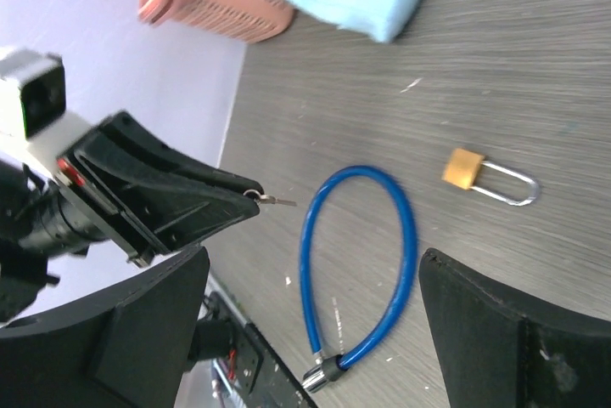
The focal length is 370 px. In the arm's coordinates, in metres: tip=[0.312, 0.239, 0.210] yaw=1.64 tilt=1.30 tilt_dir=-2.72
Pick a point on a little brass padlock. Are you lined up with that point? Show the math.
Little brass padlock: at (466, 161)
Where the gripper would land if it went straight down: (519, 273)
Offset right in the image ≈ -0.023 m
Offset up in the image ≈ 0.091 m
Image right, in the arm's axes = (cos(yaw), sin(yaw)) = (cos(1.64), sin(1.64)) = (-0.069, 0.998)
Image up, in the arm's axes = (-sin(yaw), cos(yaw)) = (-0.998, -0.069)
Move = offset right · image right + offset up · image up = -0.023 · (-0.069, 0.998) + 0.091 · (-0.998, -0.069) = (-0.089, -0.029) m
New position = tip + move = (0.312, 0.239) + (-0.089, -0.029) = (0.223, 0.210) m
Length of the move = √((-0.089)² + (-0.029)²) = 0.094 m
Lined up (within 0.02 m)? 0.094 ≥ 0.02, so no
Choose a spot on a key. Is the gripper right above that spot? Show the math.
Key: at (263, 199)
Where the gripper would land if it went straight down: (519, 273)
Offset right in the image ≈ -0.113 m
Offset up in the image ≈ 0.056 m
Image right, in the arm's axes = (cos(yaw), sin(yaw)) = (cos(1.64), sin(1.64)) = (-0.069, 0.998)
Image up, in the arm's axes = (-sin(yaw), cos(yaw)) = (-0.998, -0.069)
Move = offset right · image right + offset up · image up = -0.113 · (-0.069, 0.998) + 0.056 · (-0.998, -0.069) = (-0.048, -0.117) m
New position = tip + move = (0.312, 0.239) + (-0.048, -0.117) = (0.264, 0.122) m
Length of the move = √((-0.048)² + (-0.117)²) = 0.126 m
Lined up (within 0.02 m)? 0.126 ≥ 0.02, so no
